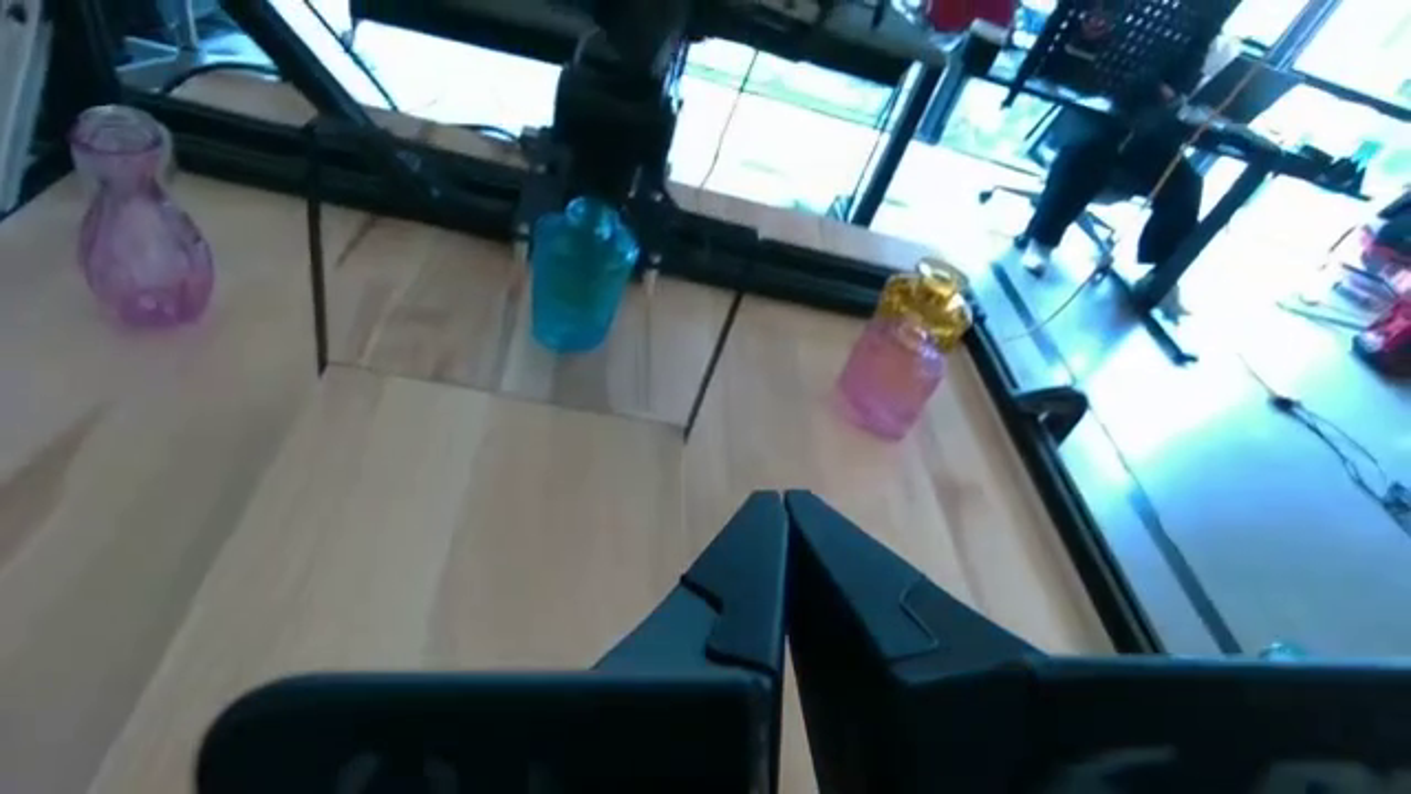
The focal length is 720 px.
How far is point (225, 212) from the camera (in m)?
0.52
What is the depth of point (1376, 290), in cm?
385.0
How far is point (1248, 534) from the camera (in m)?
2.13
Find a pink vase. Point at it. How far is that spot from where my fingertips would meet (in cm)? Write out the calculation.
Where the fingertips would meet: pixel (788, 521), depth ~ 10.9 cm
Pink vase: pixel (144, 252), depth ~ 38.3 cm
Forward = object depth - fingertip depth = 38.3 - 10.9 = 27.4 cm
Right of the fingertips ~ -31.9 cm
Down from the fingertips ~ -9.7 cm
Straight-line distance = sqrt(forward**2 + right**2 + down**2) = sqrt(27.4**2 + (-31.9)**2 + (-9.7)**2) = 43.2 cm
